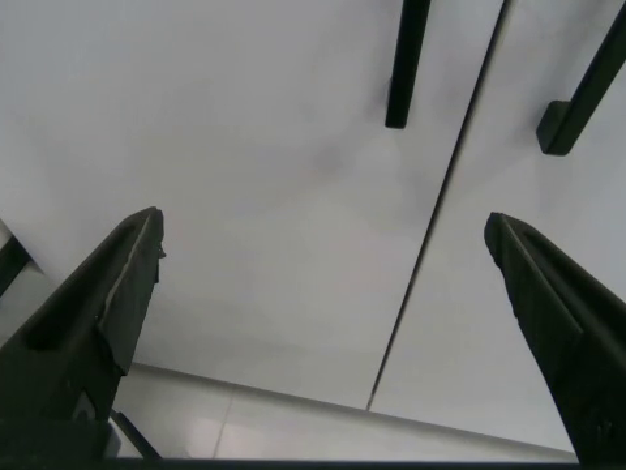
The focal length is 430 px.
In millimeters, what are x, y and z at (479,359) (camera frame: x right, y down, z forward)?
(148, 111, 386)

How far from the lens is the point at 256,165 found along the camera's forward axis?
0.28 metres

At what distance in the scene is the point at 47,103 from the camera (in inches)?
11.35

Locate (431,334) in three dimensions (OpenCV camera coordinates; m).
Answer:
(0.101, 0.086, 0.373)

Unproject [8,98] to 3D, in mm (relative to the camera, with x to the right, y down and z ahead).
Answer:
(-219, -98, 294)

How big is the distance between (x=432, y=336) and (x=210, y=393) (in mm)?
363

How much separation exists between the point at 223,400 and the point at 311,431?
12.9 centimetres

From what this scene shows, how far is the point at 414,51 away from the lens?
18.5cm

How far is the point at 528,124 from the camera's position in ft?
0.72

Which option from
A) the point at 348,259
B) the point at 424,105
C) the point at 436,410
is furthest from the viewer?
the point at 436,410

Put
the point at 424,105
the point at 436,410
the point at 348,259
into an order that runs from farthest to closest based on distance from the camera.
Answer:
the point at 436,410, the point at 348,259, the point at 424,105

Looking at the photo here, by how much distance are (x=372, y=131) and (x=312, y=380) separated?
34.3cm

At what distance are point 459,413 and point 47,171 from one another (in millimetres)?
472

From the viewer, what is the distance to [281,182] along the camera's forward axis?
287 mm

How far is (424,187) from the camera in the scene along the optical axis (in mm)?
262

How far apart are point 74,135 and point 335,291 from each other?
0.23 metres

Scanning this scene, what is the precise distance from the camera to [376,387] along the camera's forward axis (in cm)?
47.3

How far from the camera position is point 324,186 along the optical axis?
0.28 meters

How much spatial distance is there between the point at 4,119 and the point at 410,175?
301 millimetres

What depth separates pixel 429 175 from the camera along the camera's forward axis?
0.836 ft

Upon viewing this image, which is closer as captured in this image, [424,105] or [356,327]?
[424,105]

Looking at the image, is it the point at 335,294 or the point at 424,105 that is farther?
the point at 335,294
